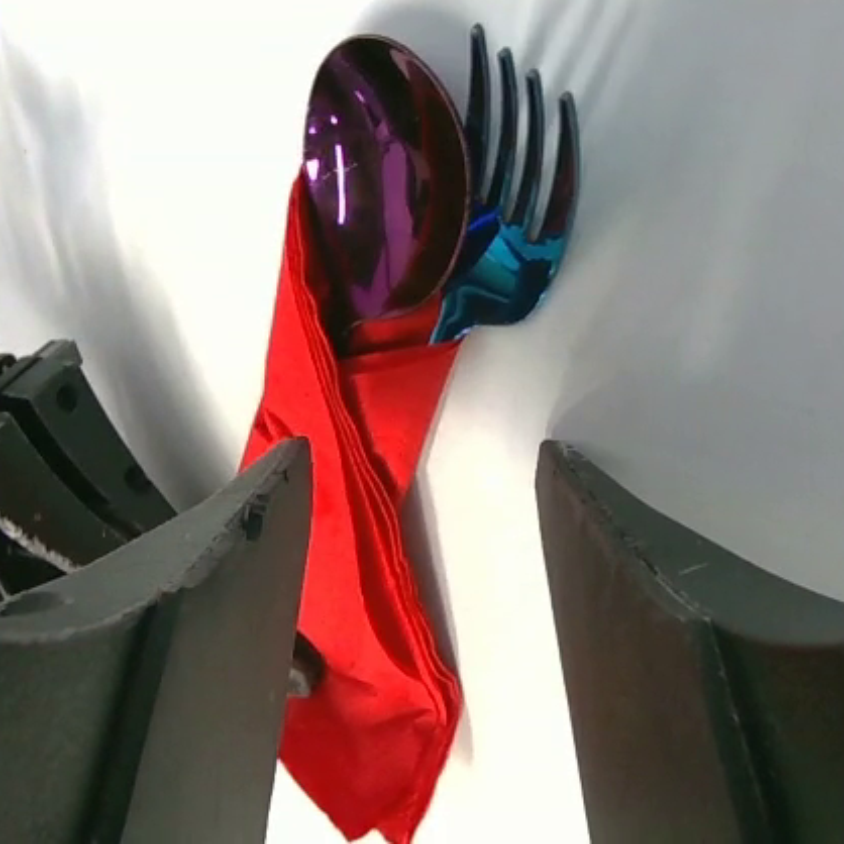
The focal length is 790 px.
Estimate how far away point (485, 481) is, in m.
0.16
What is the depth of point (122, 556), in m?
0.09
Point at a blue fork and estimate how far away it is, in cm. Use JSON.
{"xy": [509, 259], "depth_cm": 12.6}
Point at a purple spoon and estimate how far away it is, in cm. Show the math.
Location: (388, 172)
Edge pixels: (363, 37), (412, 307)
Size in the image = √((412 - 363)² + (307 - 37)²) = 274 px
True size ≈ 4.3 cm
Distance from the camera = focal length · true size / size in the image = 790 · 4.3 / 274 = 12.4 cm
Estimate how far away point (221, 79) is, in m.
0.17
